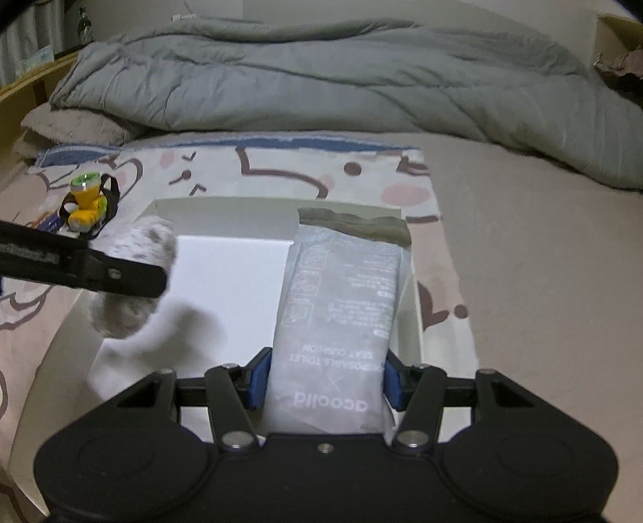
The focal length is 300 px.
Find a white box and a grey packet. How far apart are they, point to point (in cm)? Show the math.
White box: at (215, 315), depth ≈ 24.5 cm
Grey packet: at (340, 287), depth ≈ 13.2 cm
Offset in the image plane ≈ 10.7 cm
Depth offset = 24.5 − 13.2 = 11.3 cm
Total distance = √(offset in the image plane² + depth offset²) = √(10.7² + 11.3²) = 15.6 cm
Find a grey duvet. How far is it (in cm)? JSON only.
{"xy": [201, 73], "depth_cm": 55.7}
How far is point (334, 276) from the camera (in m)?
0.135
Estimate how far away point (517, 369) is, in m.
0.221
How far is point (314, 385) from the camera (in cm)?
11.0
